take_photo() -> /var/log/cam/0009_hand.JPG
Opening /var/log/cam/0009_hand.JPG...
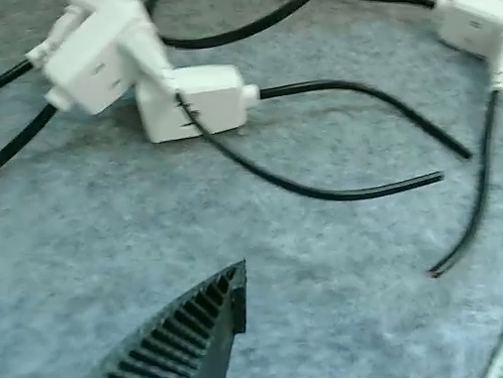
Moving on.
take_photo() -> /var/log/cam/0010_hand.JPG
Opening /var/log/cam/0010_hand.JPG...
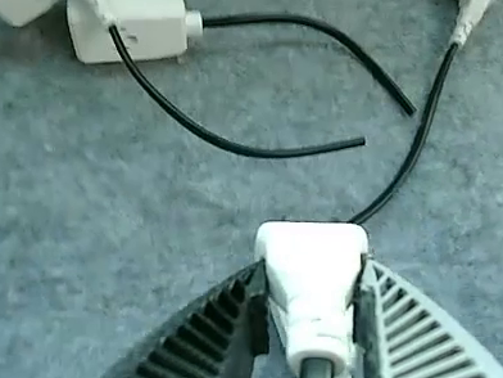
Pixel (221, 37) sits 0.289 m from the camera.
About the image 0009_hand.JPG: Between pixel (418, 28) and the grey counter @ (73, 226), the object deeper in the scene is pixel (418, 28).
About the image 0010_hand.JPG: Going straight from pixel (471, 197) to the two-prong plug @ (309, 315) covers 0.184 m.
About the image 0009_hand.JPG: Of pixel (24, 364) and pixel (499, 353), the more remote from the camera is pixel (24, 364).
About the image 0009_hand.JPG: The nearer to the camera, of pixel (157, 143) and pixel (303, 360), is pixel (303, 360).
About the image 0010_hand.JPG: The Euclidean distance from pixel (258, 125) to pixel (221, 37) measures 0.051 m.
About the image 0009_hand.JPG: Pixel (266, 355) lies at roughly 0.165 m from the camera.
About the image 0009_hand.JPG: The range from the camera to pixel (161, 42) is 0.209 m.
